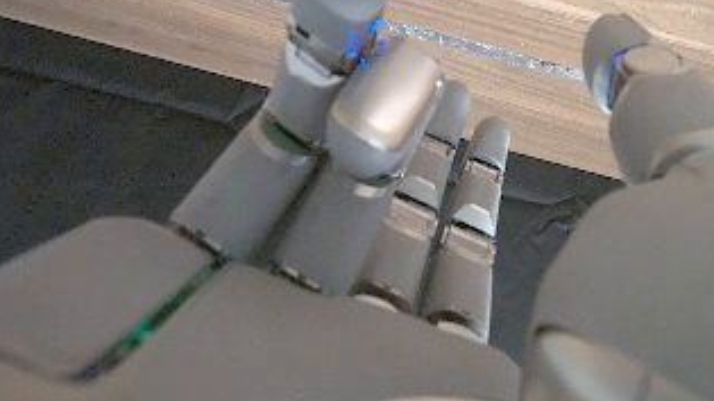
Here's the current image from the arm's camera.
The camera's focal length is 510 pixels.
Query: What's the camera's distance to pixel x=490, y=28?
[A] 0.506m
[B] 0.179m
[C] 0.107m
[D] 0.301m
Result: [D]
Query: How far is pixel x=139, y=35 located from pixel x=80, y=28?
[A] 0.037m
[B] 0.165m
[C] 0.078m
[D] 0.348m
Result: [C]
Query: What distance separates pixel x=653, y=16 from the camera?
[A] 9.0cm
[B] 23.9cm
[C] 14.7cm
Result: [B]
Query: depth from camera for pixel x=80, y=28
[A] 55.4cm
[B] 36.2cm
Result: [A]
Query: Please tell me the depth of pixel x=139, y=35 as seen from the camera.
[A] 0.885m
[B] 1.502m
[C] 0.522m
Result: [C]
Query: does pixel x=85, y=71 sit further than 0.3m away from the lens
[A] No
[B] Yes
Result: [B]
